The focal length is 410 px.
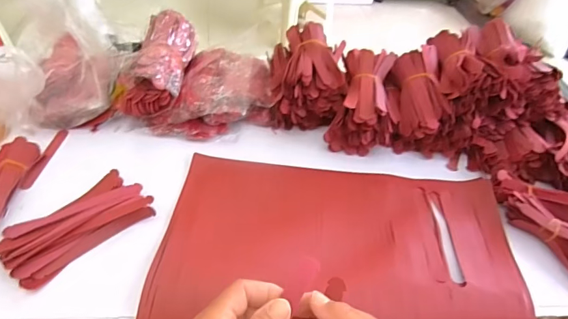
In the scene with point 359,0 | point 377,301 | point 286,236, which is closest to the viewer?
point 377,301

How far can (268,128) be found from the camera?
2.136 ft

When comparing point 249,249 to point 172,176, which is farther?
point 172,176

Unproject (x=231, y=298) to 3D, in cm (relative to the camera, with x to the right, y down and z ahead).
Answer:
(-4.1, 10.8, 31.7)

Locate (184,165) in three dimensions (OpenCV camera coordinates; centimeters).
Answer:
(-13.9, 0.9, 57.4)

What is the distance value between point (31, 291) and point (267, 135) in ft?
1.19

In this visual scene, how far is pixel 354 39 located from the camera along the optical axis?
7.039 feet

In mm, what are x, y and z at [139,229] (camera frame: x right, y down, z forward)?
(-173, 84, 489)

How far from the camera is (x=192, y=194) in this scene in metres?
0.54

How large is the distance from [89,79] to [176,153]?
0.580 feet

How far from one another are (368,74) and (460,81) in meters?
0.13

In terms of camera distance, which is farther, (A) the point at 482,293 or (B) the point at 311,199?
(B) the point at 311,199

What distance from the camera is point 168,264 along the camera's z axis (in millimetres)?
452

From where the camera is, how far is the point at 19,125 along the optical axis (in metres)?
0.59

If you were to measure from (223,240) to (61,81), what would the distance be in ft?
1.16

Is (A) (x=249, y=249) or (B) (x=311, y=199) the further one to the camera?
(B) (x=311, y=199)

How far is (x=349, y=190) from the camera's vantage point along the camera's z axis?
564 millimetres

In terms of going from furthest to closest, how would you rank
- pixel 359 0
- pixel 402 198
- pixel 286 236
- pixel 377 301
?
1. pixel 359 0
2. pixel 402 198
3. pixel 286 236
4. pixel 377 301

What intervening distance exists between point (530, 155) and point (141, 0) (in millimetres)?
1931

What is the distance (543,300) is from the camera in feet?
1.73

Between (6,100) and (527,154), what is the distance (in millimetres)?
747

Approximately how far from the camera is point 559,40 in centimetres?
184.1

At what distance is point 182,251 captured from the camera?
46.7 cm
